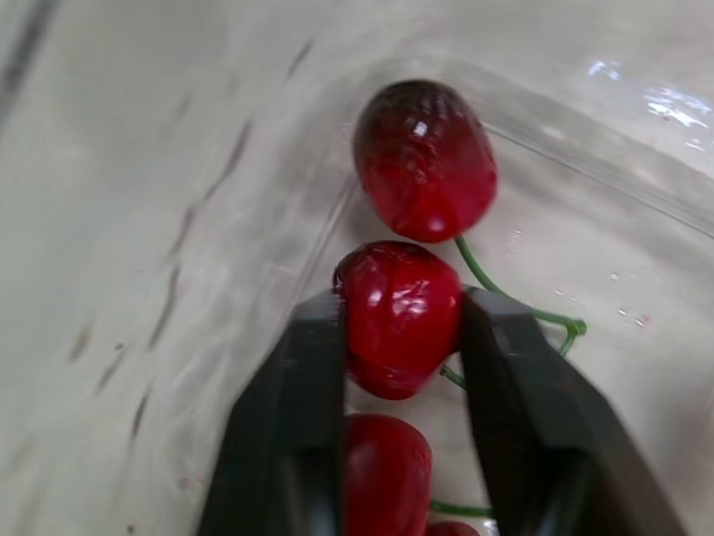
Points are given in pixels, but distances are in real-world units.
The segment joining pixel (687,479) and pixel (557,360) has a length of 7.0 cm.
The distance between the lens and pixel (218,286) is 11.4 cm.
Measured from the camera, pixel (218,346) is 11.4 cm away.
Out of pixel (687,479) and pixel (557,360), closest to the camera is pixel (557,360).
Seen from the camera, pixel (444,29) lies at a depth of 11.1 cm.
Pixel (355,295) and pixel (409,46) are 6.2 cm apart.
